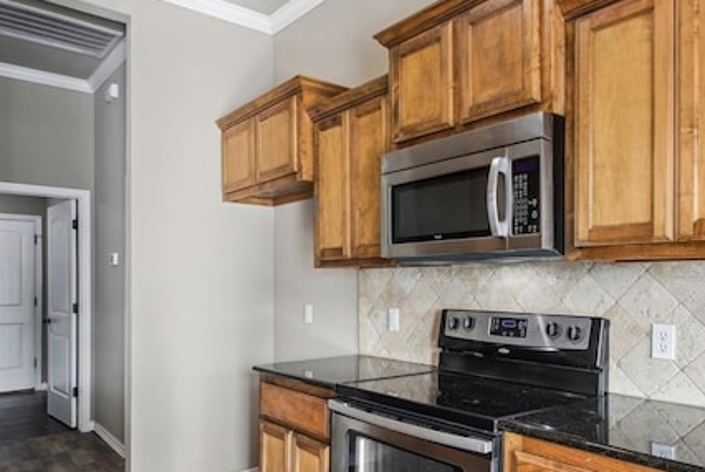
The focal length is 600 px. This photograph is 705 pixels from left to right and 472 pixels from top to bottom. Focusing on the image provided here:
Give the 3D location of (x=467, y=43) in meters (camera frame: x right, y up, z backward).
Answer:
(0.41, 0.68, -2.15)

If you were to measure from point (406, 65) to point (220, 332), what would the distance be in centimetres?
224

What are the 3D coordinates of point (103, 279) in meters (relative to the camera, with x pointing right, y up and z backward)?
(-2.08, -0.37, -5.15)

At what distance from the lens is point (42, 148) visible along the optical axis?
5.39 metres

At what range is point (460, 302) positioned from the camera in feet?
8.60

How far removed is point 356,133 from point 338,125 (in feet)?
0.48

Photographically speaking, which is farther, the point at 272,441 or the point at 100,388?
the point at 100,388

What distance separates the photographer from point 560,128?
1.89m

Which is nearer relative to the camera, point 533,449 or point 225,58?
point 533,449

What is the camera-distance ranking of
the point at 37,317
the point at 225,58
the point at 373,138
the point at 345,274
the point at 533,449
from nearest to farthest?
the point at 533,449 < the point at 373,138 < the point at 345,274 < the point at 225,58 < the point at 37,317

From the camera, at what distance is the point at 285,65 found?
4.09 metres

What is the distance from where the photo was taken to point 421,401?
6.39 feet

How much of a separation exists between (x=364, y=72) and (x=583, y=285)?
1.79 meters

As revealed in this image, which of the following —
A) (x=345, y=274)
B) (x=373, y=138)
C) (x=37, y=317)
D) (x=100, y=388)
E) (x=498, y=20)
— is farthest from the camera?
(x=37, y=317)

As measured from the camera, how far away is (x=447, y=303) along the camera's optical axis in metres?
2.69

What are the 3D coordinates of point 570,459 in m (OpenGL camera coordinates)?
(0.57, -0.58, -1.49)

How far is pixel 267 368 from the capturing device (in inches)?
111

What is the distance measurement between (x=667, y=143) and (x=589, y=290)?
681 mm

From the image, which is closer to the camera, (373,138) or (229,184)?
(373,138)

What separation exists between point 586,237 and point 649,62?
20.7 inches

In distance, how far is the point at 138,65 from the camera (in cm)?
366

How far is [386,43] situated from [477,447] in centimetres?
164

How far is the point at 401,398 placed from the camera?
201 cm
